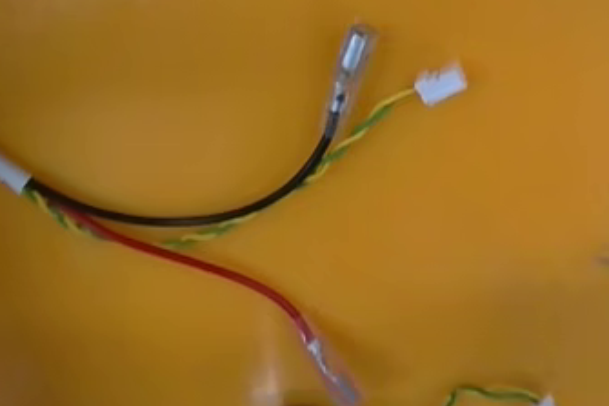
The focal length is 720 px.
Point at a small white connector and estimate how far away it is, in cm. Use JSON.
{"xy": [437, 86], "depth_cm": 13.3}
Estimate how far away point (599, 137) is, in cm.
13.8
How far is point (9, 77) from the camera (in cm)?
14.5
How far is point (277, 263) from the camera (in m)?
0.154
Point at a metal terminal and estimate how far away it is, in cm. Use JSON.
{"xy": [357, 46], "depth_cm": 13.0}
